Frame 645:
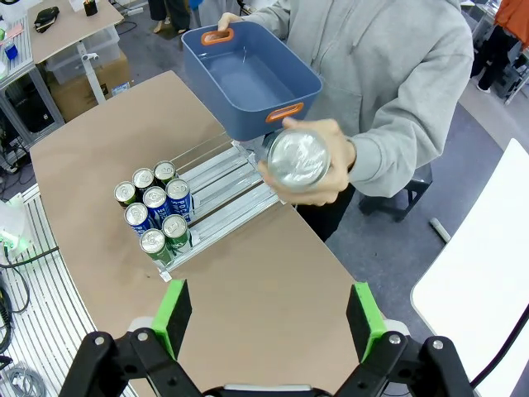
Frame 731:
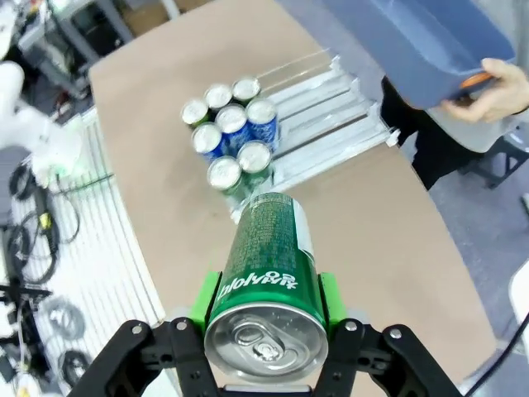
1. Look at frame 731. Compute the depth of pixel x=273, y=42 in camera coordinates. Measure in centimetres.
68.3cm.
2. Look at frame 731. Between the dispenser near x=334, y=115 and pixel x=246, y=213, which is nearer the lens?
Pixel x=246, y=213.
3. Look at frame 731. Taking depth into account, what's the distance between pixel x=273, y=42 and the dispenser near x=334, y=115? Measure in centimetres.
That's roughly 27.0cm.
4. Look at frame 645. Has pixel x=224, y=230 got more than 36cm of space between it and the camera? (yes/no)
yes
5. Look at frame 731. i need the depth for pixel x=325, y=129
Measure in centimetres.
Depth: 60.4cm.
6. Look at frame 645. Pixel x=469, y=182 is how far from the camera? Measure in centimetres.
Depth: 206.0cm.
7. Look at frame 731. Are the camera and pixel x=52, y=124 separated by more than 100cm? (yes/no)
no
